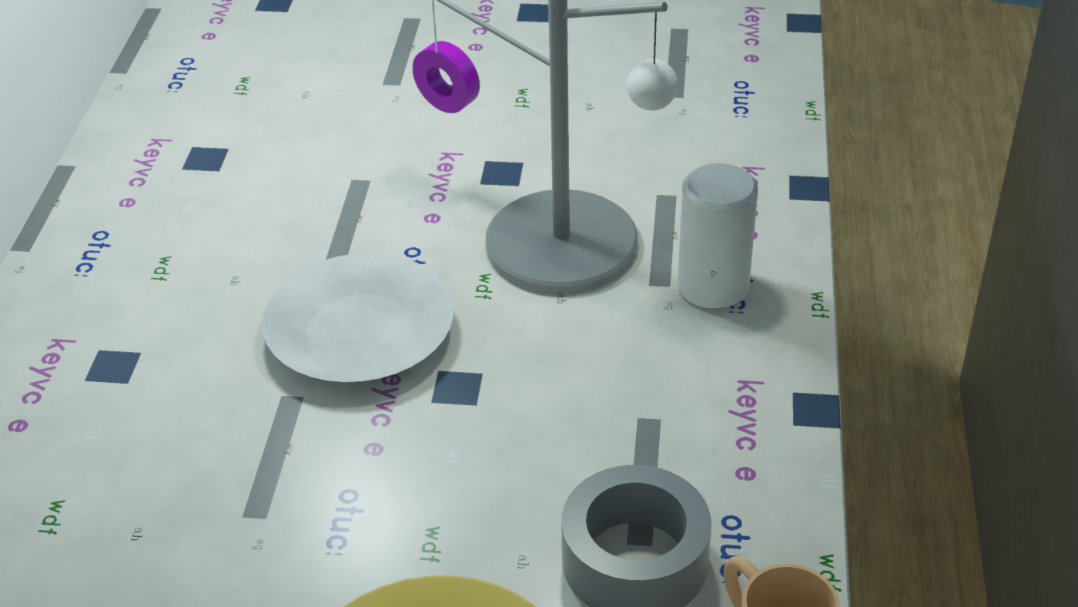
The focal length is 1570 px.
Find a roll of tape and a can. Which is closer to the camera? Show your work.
Roll of tape: at (641, 505), depth: about 122.7 cm
Can: at (717, 235), depth: about 136.5 cm
Compare the depths: 122.7 < 136.5
Closer to the camera: roll of tape
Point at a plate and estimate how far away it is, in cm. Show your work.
Position in the image: (357, 317)
Endpoints: (262, 331), (452, 303)
Size in pixels = sqrt((452 - 262)^2 + (331 - 303)^2) = 192 px
Physical size: about 17.0 cm
Depth = focal length * physical size / size in pixels = 1570 * 17.0 / 192 = 139.0 cm
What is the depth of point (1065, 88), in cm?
199.4
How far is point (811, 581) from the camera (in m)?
1.106
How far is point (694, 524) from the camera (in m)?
1.177
